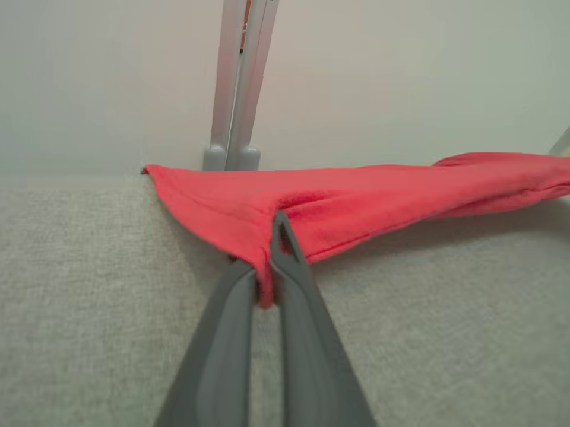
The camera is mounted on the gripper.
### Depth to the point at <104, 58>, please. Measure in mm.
347 mm.

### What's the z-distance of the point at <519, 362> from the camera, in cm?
13.5 cm.

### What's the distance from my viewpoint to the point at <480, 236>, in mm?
216 mm.

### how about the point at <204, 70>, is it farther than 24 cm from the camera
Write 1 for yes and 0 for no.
1

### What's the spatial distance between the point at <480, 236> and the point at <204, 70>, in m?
0.378 m.

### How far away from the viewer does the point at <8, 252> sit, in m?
0.113 m.

